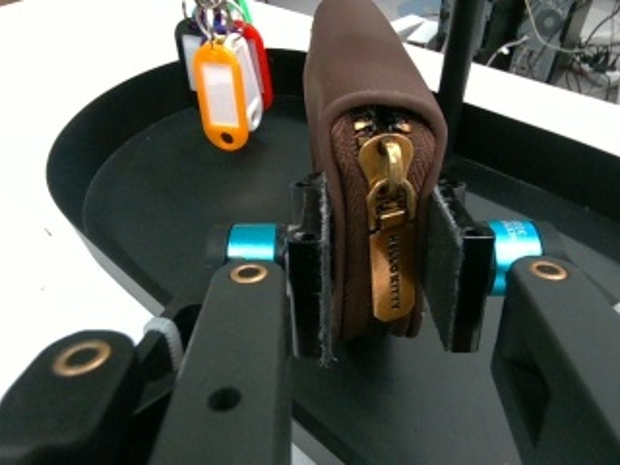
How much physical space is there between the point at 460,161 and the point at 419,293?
120 millimetres

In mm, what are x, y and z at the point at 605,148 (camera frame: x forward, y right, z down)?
(225, 167, -48)

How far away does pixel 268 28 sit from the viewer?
347mm

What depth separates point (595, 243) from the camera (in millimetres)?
164

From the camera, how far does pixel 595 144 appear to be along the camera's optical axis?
22.8 centimetres

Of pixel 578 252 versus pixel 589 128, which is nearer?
pixel 578 252

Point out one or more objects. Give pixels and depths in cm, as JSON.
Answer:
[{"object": "brown zip pouch", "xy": [367, 107], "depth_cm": 9.3}]

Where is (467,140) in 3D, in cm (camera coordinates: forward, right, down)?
(19.7, 7.6, -4.4)

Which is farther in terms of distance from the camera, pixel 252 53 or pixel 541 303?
pixel 252 53

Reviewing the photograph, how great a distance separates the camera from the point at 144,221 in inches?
7.67

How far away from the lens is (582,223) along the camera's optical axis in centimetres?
17.0

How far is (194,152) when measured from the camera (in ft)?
0.750

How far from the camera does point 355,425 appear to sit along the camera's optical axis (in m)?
0.126

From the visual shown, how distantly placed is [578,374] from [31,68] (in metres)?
0.378

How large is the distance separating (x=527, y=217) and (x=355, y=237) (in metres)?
0.114

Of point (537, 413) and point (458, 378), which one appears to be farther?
point (458, 378)

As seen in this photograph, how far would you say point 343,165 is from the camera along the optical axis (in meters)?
0.094

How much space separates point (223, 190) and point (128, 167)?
2.15 inches
